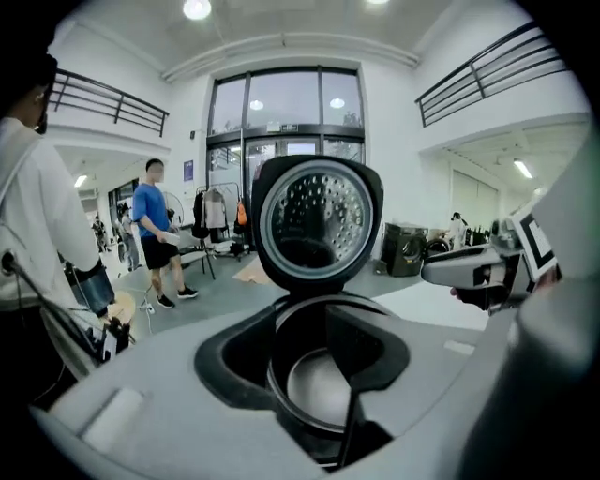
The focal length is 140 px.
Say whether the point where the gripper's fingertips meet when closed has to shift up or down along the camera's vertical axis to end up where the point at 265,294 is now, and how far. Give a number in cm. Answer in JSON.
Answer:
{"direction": "down", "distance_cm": 67.0}

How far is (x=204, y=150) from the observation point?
250.5cm

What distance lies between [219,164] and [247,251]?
2043mm

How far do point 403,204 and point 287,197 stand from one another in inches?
125.51

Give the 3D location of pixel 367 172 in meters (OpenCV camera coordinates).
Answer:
(0.129, -0.122, 0.234)

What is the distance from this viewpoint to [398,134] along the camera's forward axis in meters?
2.090

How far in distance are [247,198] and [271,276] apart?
2.945 meters

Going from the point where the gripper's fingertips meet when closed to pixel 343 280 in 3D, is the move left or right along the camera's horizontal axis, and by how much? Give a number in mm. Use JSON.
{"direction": "right", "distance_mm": 92}

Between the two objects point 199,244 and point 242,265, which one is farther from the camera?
point 242,265

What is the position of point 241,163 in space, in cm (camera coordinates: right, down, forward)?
(-117.5, -154.5, 260.8)

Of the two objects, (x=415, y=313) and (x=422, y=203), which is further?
(x=422, y=203)

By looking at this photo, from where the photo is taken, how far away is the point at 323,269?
29.0cm

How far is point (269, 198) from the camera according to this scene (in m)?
0.218

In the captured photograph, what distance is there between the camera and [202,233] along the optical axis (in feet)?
8.567

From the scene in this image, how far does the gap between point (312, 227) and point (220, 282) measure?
2112mm

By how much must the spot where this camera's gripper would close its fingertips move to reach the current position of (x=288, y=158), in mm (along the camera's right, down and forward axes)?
(-23, -174, 88)

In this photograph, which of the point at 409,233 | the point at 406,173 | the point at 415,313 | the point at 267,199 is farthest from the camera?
the point at 406,173

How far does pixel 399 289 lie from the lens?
5.711ft

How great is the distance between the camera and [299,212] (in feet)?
0.808

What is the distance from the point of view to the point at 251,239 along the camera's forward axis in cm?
307.8

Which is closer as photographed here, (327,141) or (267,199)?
(267,199)

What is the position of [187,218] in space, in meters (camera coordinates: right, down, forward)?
(-2.480, -0.435, 2.694)

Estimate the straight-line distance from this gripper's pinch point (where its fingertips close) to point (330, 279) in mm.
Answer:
192

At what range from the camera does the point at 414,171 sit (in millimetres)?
2266

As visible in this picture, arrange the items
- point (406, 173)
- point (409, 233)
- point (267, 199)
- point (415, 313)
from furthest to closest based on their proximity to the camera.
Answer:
point (406, 173)
point (409, 233)
point (415, 313)
point (267, 199)

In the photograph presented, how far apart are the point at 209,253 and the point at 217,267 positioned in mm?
691

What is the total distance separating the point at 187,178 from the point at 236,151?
1.221 m
